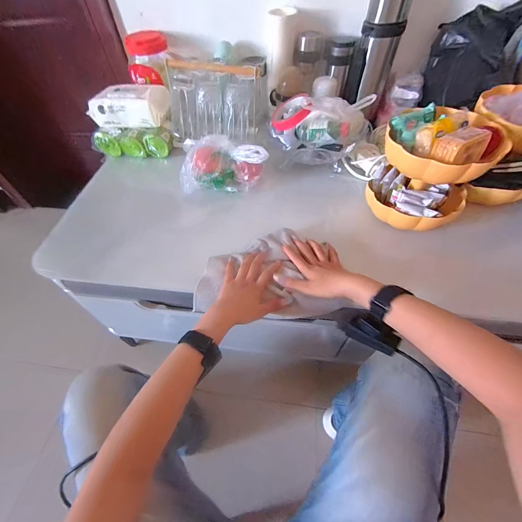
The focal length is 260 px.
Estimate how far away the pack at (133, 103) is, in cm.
72.4
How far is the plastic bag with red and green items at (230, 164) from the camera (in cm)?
62.9
